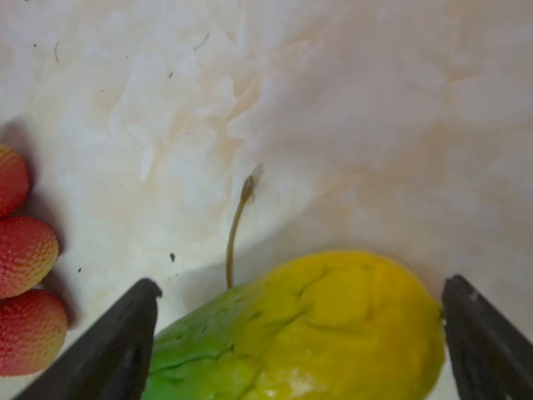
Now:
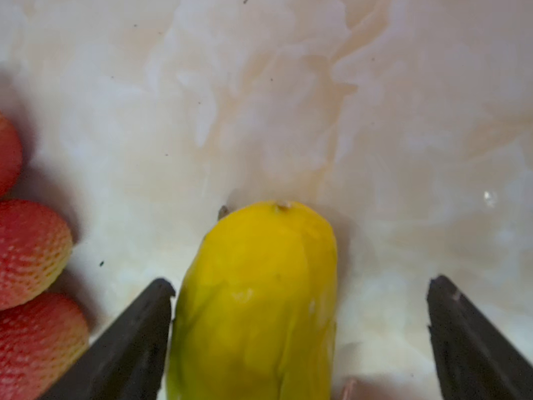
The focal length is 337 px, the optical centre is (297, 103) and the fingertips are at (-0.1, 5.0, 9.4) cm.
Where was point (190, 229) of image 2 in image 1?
[137, 246]
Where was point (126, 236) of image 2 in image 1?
[95, 249]
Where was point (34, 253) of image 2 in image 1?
[26, 256]
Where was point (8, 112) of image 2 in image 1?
[21, 151]
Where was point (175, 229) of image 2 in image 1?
[127, 246]
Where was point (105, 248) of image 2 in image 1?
[82, 258]
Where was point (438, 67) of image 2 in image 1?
[295, 128]
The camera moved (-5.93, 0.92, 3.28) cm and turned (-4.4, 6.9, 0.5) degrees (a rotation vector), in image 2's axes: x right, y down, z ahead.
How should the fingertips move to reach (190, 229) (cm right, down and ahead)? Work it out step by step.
Same point in image 1: (137, 246)
Lens distortion: small
Without the rotation = (137, 246) rotated by (4.4, -6.9, -0.5) degrees = (91, 226)
Shift in x = 91 - 190 = -99 px
Pixels from centre = 91 - 297 = -206 px
Depth = (focal length × move right - pixels from centre × move ahead) / shift = (337 × (-5.93) - (-206) × 3.28) / (-99) = (-1998.41 - (-675.68)) / (-99) = -1322.73 / (-99) = 13.4 cm
Right of the camera ≈ -4.2 cm
Down from the camera ≈ 4.7 cm
Offset = (right, down, depth) - fingertips = (-4.2, 4.7, 13.4) - (-0.1, 5.0, 9.4) = (-4.1, -0.3, 4.0) cm
Would closing now pinch that exact spot? no
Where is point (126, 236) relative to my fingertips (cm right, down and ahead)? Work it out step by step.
Same point in image 1: (95, 249)
Lens distortion: small
Without the rotation = (95, 249) rotated by (4.4, -6.9, -0.5) degrees = (44, 232)
Shift in x = 44 - 126 = -82 px
Pixels from centre = 44 - 297 = -253 px
Depth = (focal length × move right - pixels from centre × move ahead) / shift = (337 × (-5.93) - (-253) × 3.28) / (-82) = (-1998.41 - (-829.84)) / (-82) = -1168.57 / (-82) = 14.3 cm
Right of the camera ≈ -7.3 cm
Down from the camera ≈ 5.3 cm
Offset = (right, down, depth) - fingertips = (-7.3, 5.3, 14.3) - (-0.1, 5.0, 9.4) = (-7.2, 0.3, 4.9) cm
Would closing now pinch that exact spot? no
